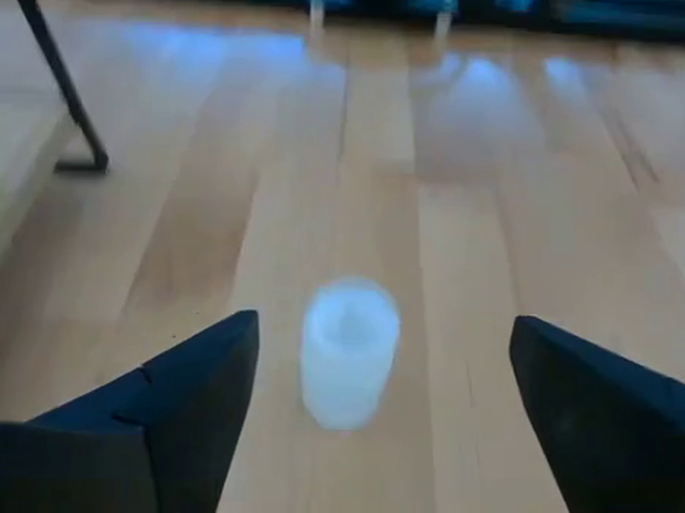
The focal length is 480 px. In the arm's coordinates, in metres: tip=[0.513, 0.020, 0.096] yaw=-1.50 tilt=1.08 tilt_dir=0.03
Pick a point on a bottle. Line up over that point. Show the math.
Bottle: pixel (347, 351)
Where the gripper would land: (352, 471)
Gap right in the picture ≈ -0.005 m
Gap up in the picture ≈ 0.021 m
Picture right, in the arm's axes = (cos(yaw), sin(yaw)) = (cos(-1.50), sin(-1.50)) = (0.071, -0.997)
Picture up, in the arm's axes = (-sin(yaw), cos(yaw)) = (0.997, 0.071)
Move = gap right × picture right + gap up × picture up = -0.005 × (0.071, -0.997) + 0.021 × (0.997, 0.071) = (0.021, 0.006) m
Goal = tip + move = (0.513, 0.020) + (0.021, 0.006) = (0.534, 0.026) m
Length of the move = √(0.021² + 0.006²) = 0.022 m
Lined up to begin with (within 0.02 m)? 0.022 ≥ 0.02, so no
